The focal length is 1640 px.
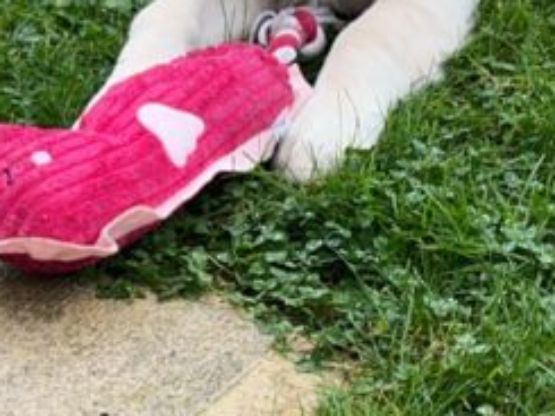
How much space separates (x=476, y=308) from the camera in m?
2.45

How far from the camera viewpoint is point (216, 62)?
279cm

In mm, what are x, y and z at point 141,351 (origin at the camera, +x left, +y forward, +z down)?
(197, 2394, 209)

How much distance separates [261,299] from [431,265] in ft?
0.89

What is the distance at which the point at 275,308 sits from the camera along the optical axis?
250 centimetres

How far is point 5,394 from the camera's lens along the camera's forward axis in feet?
7.53

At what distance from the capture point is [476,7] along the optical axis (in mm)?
3428

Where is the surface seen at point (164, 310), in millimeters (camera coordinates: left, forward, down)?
(170, 2485, 156)

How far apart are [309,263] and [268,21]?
90cm

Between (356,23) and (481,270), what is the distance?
0.84 metres

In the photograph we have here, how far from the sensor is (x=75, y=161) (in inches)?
97.1

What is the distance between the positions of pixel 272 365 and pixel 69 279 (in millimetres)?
375

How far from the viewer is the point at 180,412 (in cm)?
227

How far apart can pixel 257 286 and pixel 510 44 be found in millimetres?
1006

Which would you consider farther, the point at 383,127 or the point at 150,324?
the point at 383,127

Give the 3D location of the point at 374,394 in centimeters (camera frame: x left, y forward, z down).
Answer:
(-14, 227, 26)

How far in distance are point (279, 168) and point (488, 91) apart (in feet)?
1.66

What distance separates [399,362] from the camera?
7.62 ft

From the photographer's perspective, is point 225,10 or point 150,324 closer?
point 150,324

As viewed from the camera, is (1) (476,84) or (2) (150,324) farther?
(1) (476,84)

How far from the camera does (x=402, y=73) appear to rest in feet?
10.1
